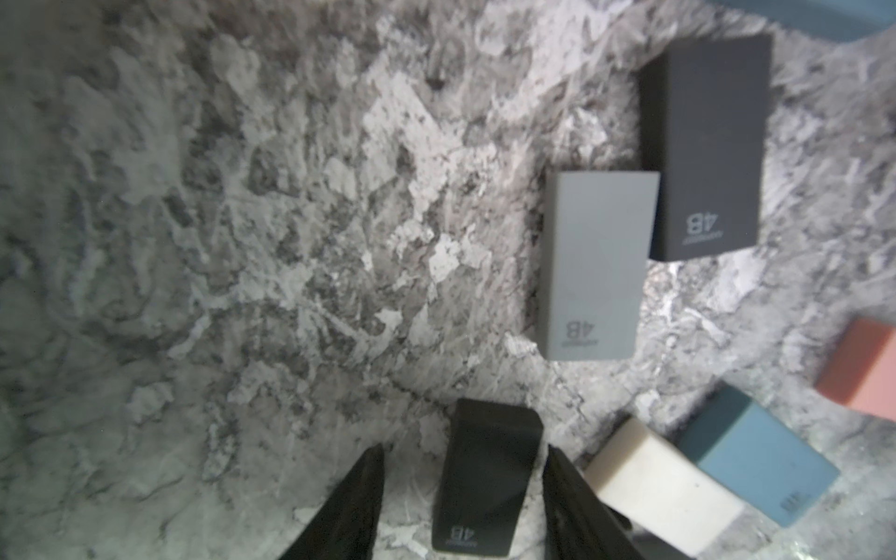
From the camera's view, is my hand to the left of the light grey eraser at (x=598, y=205)? (yes/no)

yes

The gripper should back off from the white eraser at (x=642, y=477); which way should it move sideways?

left

Looking at this image, is the white eraser at (x=642, y=477) placed to the right or the left of the black eraser at (x=496, y=432)?

right

the spot where the black eraser at (x=496, y=432) is: what camera-relative move (left/right, up/down, forward/back) gets the dark grey eraser at (x=704, y=82) there? (in centimetres)

left by 4.3 / down by 7.8 / forward by 1.7

In the photo, compared with the light grey eraser at (x=598, y=205), is the dark grey eraser at (x=704, y=82) down or up?

up

Would going 2 cm forward leave the gripper's fingertips short of the light grey eraser at (x=598, y=205)? (yes/no)

no

